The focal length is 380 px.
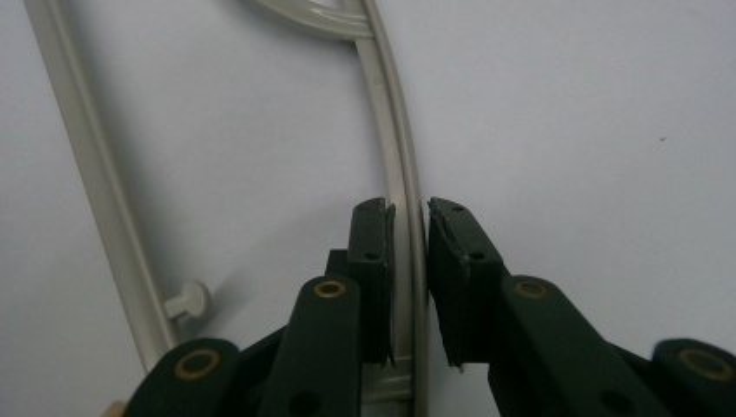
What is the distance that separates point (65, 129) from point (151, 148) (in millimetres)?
23

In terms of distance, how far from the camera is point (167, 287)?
0.091 metres

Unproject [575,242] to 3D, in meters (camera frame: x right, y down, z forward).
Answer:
(0.062, 0.010, 0.113)

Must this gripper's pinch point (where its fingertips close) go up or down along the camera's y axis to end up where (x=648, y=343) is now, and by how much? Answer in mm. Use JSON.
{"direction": "down", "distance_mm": 28}

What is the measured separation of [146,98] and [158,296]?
6.2cm

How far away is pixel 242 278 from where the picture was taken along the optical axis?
106mm

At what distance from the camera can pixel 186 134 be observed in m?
0.117

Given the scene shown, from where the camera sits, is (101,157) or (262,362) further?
(101,157)

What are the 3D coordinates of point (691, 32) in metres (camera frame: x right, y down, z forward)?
(0.113, -0.062, 0.131)

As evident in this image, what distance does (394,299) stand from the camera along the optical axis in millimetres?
92

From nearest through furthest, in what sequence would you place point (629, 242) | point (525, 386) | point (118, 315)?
point (525, 386), point (118, 315), point (629, 242)

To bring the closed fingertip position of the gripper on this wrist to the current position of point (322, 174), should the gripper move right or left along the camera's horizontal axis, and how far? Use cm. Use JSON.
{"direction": "left", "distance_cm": 2.4}

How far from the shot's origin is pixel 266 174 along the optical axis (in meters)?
0.114

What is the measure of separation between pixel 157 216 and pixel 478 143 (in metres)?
0.098

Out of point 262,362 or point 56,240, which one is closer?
point 262,362

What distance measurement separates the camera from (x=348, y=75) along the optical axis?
0.105m

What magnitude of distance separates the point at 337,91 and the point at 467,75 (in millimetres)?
49

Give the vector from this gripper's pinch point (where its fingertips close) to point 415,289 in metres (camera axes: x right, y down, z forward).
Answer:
(0.002, 0.012, -0.021)

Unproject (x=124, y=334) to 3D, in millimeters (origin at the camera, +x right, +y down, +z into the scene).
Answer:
(-61, 31, 93)

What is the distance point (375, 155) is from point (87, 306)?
0.287ft

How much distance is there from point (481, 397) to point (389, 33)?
0.112 metres

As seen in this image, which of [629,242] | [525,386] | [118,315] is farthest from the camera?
[629,242]

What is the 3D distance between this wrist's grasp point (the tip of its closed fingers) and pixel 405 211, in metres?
0.020

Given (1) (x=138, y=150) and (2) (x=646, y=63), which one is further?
(2) (x=646, y=63)

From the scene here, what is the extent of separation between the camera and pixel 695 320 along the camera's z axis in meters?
0.108

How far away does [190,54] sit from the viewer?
0.403ft

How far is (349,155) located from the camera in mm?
101
